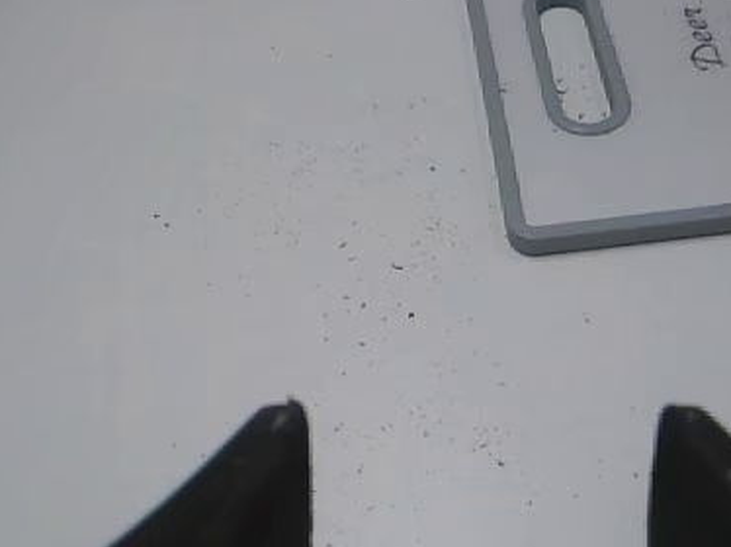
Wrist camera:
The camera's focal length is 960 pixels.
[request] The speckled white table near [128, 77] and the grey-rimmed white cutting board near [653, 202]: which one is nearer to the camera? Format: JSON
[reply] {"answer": "grey-rimmed white cutting board"}
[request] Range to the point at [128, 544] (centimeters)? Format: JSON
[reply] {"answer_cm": 8.9}
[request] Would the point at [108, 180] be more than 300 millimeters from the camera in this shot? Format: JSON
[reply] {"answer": true}
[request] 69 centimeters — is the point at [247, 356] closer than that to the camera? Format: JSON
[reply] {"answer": true}
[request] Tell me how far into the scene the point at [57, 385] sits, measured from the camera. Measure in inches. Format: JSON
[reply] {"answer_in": 15.7}
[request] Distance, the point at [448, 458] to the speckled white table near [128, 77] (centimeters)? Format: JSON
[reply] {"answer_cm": 26.8}
